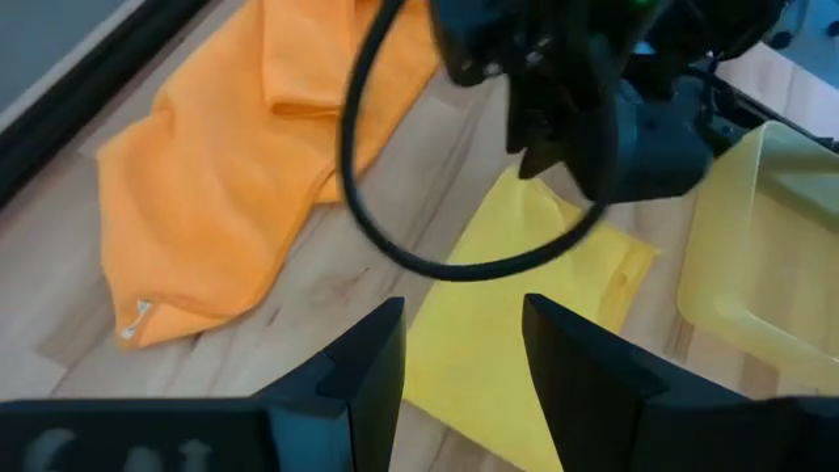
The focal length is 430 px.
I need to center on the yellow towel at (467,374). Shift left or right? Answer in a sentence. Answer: To bring the tool in line with the yellow towel at (467,374), nudge it right.
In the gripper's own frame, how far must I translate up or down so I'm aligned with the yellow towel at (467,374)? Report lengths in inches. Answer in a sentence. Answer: In the gripper's frame, the vertical correction needed to align with the yellow towel at (467,374) is 5 inches down.
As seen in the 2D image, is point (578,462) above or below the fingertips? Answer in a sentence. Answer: In the 2D image, point (578,462) is below the fingertips.
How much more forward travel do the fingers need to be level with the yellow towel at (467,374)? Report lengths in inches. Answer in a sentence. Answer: Along the gripper's pointing direction, the yellow towel at (467,374) lies ahead of the fingertips by 6 inches.
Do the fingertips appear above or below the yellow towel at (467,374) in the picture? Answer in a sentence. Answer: The fingertips appear above the yellow towel at (467,374) in the picture.
